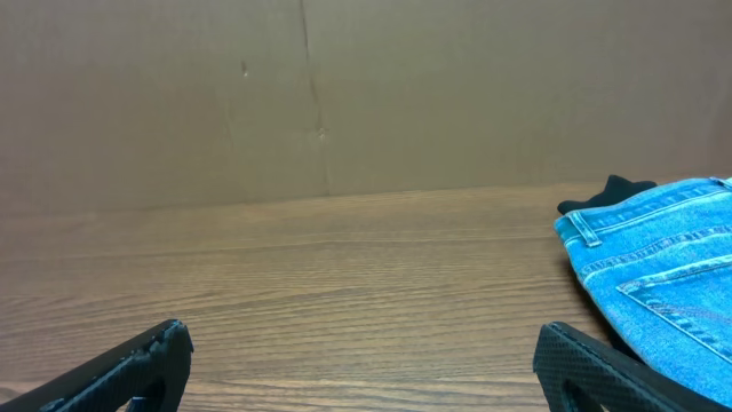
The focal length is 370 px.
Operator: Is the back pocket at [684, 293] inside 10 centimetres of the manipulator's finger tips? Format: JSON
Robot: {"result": false}
